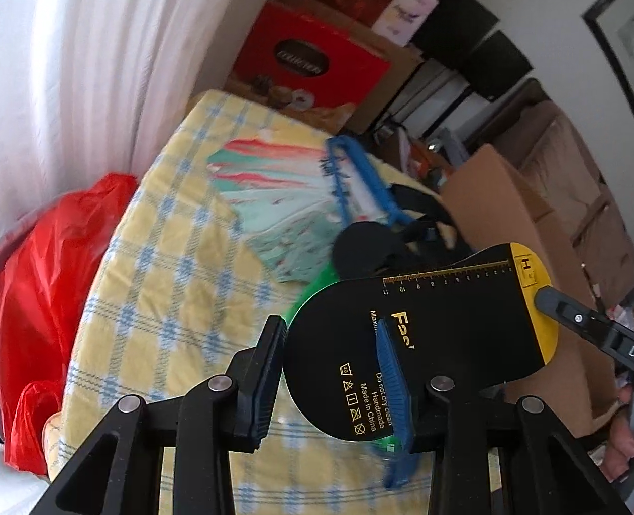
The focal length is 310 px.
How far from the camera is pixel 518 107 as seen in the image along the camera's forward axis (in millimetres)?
928

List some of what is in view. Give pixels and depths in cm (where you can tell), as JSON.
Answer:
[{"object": "red plastic bag", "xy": [42, 263]}, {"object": "table", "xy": [173, 274], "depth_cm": 19.3}]

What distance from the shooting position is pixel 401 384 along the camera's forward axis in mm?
77

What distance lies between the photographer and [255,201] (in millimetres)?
250

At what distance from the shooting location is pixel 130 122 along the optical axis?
298 millimetres

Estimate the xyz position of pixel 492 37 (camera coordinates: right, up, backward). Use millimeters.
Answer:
(546, 690, -680)

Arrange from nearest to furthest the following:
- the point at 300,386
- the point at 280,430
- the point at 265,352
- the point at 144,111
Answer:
the point at 265,352
the point at 300,386
the point at 280,430
the point at 144,111

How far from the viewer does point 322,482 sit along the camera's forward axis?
0.165 m

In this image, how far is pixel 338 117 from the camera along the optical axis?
642 millimetres

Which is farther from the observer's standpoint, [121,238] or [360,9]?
[360,9]

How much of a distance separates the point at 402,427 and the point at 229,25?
46.9 centimetres

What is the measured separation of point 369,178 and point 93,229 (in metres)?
0.308

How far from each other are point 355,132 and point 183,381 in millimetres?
758

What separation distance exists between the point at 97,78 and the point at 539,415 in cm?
39.2

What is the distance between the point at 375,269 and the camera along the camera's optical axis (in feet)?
0.726

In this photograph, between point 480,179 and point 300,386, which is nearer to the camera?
point 300,386

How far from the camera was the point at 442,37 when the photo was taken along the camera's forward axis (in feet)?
2.016

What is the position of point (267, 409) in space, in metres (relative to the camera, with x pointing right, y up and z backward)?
(-0.014, -0.043, -0.079)
